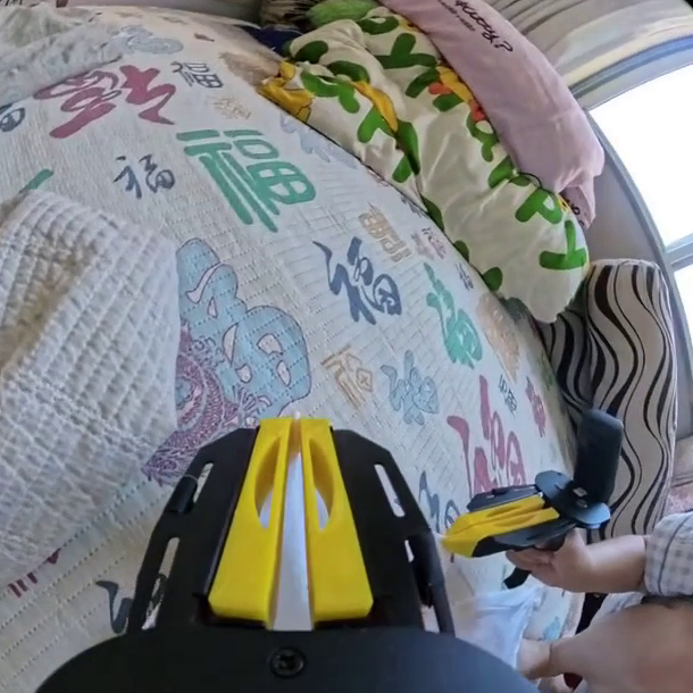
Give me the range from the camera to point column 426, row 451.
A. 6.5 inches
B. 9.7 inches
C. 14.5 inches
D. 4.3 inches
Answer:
C
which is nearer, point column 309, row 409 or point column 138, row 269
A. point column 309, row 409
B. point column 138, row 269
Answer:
B
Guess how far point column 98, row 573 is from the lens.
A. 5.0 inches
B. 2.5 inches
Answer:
A
